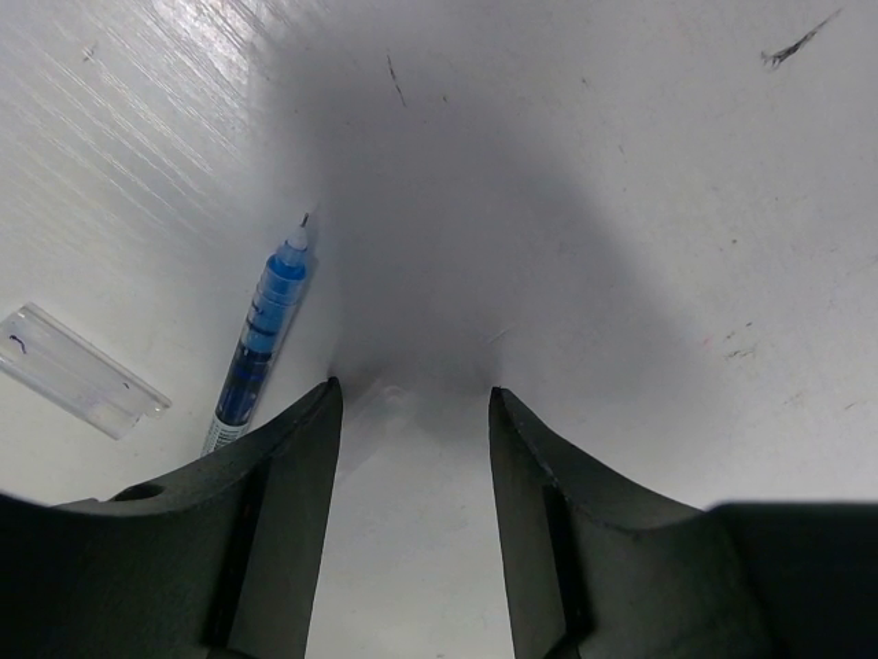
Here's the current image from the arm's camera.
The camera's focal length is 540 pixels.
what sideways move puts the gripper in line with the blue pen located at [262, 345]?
1.5in to the left
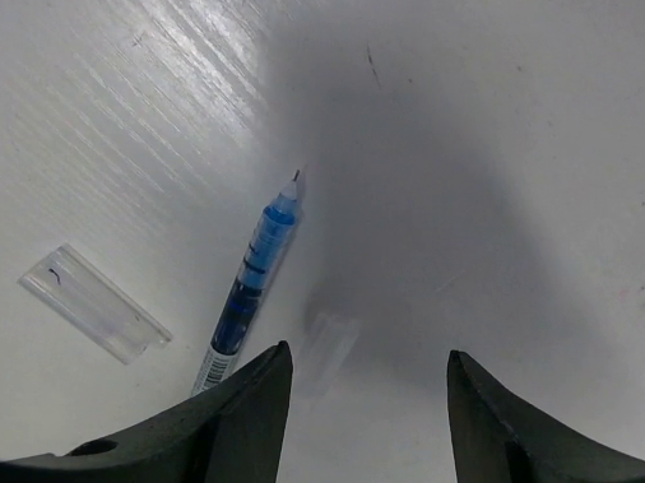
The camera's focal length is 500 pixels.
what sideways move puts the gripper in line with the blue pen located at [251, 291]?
1.4in to the left
